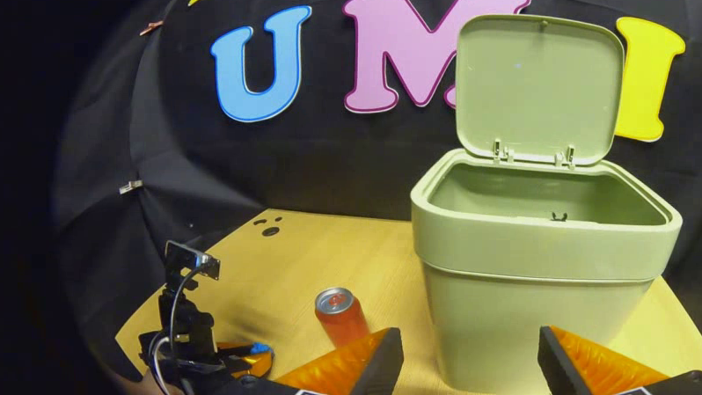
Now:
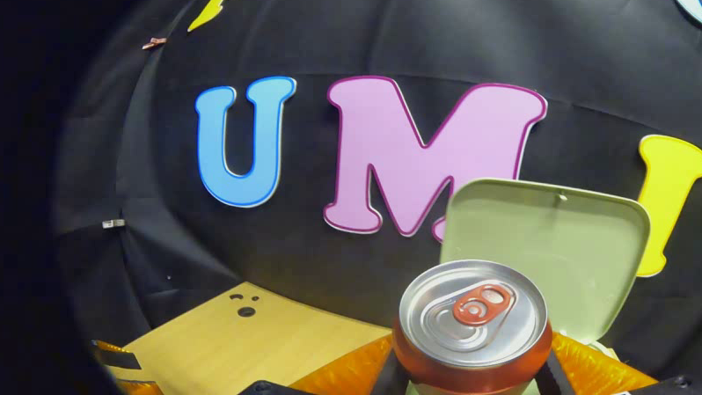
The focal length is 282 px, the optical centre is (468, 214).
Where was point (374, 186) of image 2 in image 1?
[389, 68]
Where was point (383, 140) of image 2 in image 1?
[394, 32]
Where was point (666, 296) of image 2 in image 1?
[673, 170]
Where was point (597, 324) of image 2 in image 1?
[601, 139]
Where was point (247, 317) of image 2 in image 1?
[271, 236]
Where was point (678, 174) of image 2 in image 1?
[657, 49]
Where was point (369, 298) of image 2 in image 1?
[388, 187]
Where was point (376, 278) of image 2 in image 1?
[395, 161]
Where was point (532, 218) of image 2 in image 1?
[523, 40]
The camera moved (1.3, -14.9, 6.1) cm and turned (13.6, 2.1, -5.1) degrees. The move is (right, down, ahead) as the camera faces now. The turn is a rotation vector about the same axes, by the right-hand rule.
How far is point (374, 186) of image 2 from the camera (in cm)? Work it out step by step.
In image 1: (389, 68)
Lens distortion: too large to triangulate
Depth by eye: about 44.8 cm
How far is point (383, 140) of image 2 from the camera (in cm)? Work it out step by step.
In image 1: (394, 32)
Lens distortion: too large to triangulate
Depth by eye: about 41.7 cm
